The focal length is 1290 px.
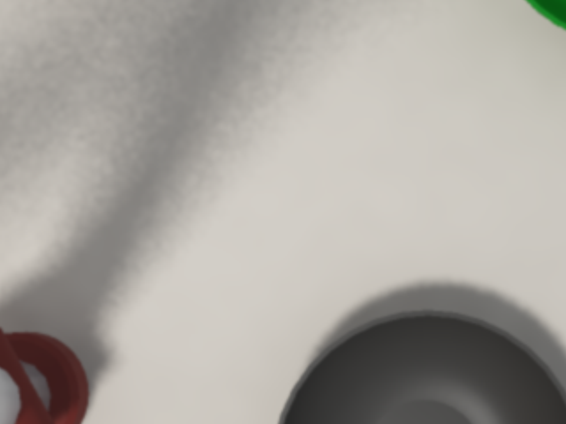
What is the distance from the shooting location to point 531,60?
0.761 metres

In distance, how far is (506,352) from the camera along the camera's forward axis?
0.717m

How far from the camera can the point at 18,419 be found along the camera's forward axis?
0.644 metres

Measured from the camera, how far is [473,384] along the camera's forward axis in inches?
29.13
